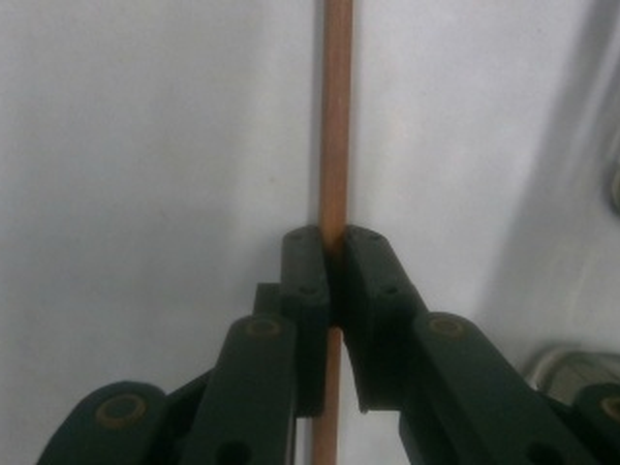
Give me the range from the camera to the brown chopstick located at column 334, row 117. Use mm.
98 mm
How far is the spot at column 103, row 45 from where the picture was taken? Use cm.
9.0 cm
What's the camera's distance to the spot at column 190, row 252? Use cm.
10.5 cm
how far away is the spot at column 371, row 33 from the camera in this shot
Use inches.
3.8 in
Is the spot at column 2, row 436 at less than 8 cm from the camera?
no
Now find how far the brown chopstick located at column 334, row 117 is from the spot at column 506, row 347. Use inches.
3.3 in
